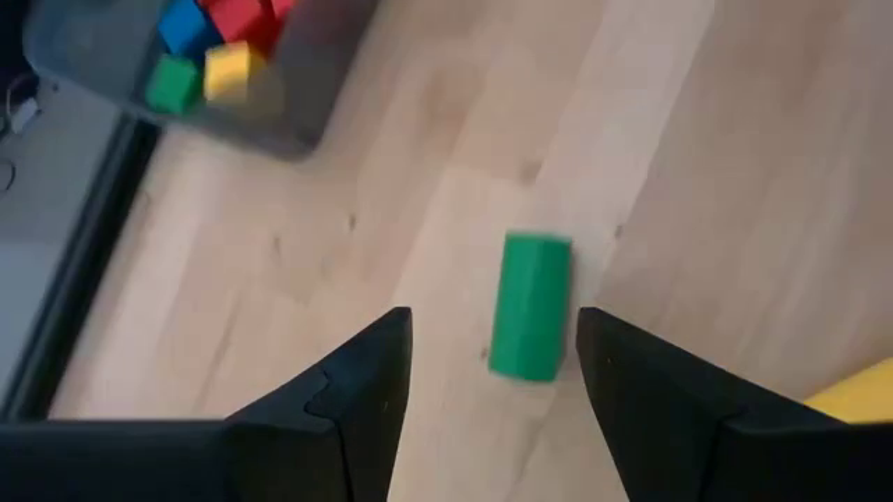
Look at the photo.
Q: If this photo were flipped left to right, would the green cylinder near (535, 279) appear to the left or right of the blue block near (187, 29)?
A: left
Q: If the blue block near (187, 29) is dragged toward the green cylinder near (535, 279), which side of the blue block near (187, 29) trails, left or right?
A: left
